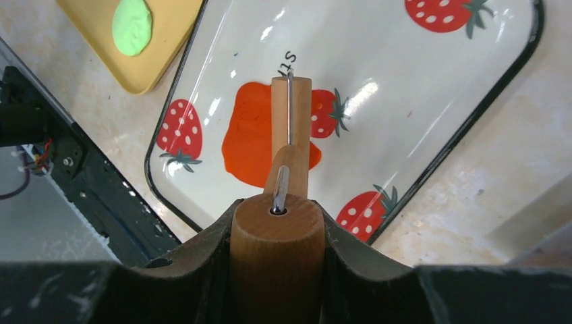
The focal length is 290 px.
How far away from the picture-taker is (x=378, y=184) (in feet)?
0.896

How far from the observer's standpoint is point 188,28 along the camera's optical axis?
0.307m

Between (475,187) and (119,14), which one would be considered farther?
(119,14)

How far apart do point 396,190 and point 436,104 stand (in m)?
0.081

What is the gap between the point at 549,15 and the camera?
20.3 cm

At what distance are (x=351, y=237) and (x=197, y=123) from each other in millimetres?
283

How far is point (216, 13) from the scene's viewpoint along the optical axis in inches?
11.79

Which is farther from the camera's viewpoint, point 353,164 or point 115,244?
point 115,244

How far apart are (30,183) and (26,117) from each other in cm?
15.1

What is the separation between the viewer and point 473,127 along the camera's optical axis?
23.4 cm

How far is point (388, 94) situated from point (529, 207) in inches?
5.68

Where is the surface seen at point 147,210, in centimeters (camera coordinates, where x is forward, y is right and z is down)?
(40.8, -19.5, 6.5)

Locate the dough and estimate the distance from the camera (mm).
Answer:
(250, 138), 315 mm

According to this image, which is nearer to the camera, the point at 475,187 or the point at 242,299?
the point at 242,299

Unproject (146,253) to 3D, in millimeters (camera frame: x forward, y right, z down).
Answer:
(423, -204, 131)

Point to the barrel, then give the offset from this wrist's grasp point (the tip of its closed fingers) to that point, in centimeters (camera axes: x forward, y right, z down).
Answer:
(291, 121), offset (6.1, 0.8, -5.1)

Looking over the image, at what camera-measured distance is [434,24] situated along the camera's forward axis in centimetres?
22.8

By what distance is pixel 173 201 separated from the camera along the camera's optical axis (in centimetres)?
38.3

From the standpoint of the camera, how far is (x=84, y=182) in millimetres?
444
